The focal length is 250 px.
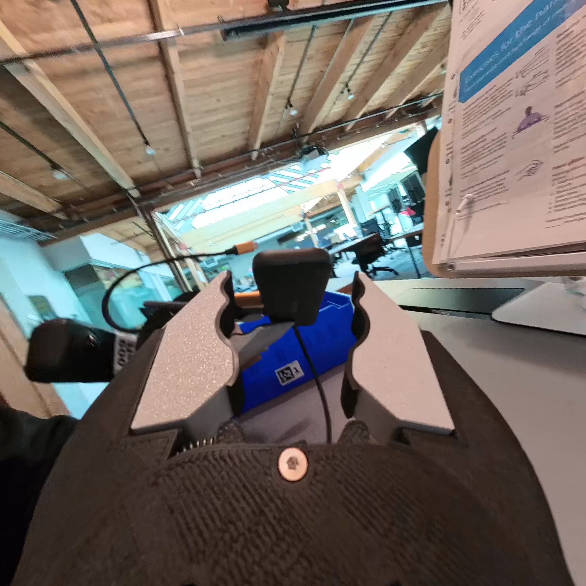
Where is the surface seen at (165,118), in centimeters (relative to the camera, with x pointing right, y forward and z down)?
(-183.0, 352.2, -250.3)

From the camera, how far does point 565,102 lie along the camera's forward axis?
0.230 metres

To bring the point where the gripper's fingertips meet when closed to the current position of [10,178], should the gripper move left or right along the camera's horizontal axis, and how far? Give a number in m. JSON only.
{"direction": "left", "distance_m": 3.882}

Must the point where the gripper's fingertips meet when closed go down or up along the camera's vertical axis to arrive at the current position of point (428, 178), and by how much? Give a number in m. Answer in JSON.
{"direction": "up", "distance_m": 0.166}

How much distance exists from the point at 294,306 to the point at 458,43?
478mm

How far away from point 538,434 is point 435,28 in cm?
645.1

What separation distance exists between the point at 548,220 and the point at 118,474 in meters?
0.348

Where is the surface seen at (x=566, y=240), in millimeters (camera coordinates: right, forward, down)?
(240, 216, -46)

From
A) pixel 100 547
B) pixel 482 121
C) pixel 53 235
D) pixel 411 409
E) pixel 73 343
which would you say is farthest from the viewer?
pixel 53 235

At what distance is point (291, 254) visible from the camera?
5.20 inches

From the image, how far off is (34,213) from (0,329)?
524.5 centimetres

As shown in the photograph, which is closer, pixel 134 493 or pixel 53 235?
pixel 134 493

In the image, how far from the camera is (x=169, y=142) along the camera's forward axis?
4.035 m

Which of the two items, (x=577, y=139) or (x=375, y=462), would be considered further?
(x=577, y=139)

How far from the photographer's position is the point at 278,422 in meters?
0.338

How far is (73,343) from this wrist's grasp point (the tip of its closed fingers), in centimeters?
16.8

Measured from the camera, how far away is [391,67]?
4.363 metres

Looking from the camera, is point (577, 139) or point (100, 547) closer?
point (100, 547)

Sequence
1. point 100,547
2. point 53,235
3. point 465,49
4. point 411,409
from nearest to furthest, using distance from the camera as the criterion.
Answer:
point 100,547, point 411,409, point 465,49, point 53,235

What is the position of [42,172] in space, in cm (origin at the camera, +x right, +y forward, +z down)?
(-361.1, 354.9, -174.3)

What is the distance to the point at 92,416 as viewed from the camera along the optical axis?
0.062m

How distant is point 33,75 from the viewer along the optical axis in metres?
2.086

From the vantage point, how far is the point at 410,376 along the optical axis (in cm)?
7.2

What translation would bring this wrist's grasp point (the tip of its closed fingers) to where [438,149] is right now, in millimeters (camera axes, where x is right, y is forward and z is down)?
(220, 219, -202)

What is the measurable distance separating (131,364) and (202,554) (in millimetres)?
54

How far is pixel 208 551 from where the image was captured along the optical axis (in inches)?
1.55

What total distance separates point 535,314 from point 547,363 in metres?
0.108
